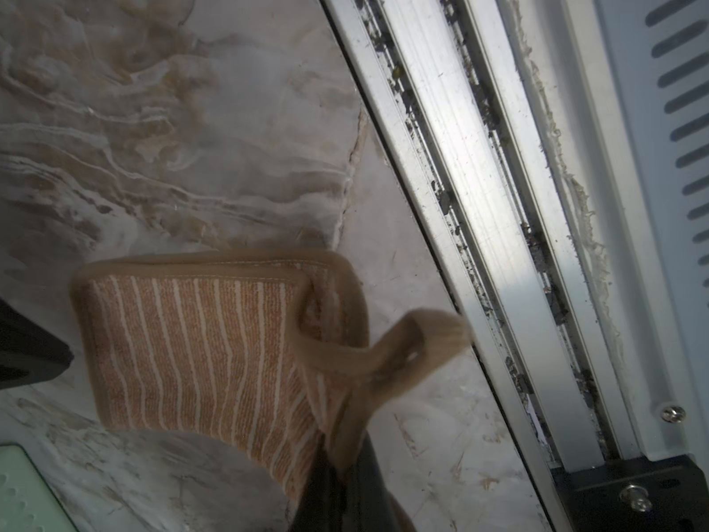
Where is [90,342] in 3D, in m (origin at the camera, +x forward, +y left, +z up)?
(0.186, 0.170, -0.046)

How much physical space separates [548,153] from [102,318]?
25.7cm

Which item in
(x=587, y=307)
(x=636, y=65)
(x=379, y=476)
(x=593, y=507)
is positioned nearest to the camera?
(x=379, y=476)

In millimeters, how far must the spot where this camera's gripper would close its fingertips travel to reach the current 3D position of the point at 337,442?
18

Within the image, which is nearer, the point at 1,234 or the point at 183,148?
the point at 183,148

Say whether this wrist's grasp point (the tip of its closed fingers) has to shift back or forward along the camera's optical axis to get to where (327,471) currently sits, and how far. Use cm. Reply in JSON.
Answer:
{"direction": "back", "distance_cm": 2.1}

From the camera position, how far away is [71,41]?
145 millimetres

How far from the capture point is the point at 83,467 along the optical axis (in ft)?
0.791

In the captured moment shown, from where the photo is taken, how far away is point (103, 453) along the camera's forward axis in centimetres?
23.3

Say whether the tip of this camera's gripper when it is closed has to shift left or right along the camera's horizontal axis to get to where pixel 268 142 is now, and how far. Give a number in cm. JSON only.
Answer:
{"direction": "left", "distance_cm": 4.1}

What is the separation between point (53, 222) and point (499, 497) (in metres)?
0.325

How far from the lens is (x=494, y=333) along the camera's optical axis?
0.162 metres

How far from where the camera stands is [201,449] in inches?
8.51

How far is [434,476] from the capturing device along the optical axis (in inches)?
7.74

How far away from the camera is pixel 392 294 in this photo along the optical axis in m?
0.163

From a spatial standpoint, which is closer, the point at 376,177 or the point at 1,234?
the point at 376,177

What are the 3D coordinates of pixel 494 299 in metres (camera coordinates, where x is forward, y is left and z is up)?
(0.157, -0.073, -0.016)

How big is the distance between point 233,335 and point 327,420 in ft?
0.337

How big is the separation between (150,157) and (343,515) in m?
0.176

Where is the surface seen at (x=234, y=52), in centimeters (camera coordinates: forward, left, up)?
(13.8, 5.6, 9.2)

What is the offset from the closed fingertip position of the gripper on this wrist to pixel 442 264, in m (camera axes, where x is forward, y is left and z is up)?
(0.061, -0.048, 0.053)

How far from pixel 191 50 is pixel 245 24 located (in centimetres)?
2.9

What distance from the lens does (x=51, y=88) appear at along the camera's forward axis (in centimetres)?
15.3

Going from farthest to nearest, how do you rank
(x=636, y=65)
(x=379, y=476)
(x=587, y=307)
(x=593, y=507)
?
(x=593, y=507) → (x=587, y=307) → (x=636, y=65) → (x=379, y=476)

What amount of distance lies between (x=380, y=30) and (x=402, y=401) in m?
0.181

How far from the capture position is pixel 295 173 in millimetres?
150

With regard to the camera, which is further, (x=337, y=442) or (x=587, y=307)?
(x=587, y=307)
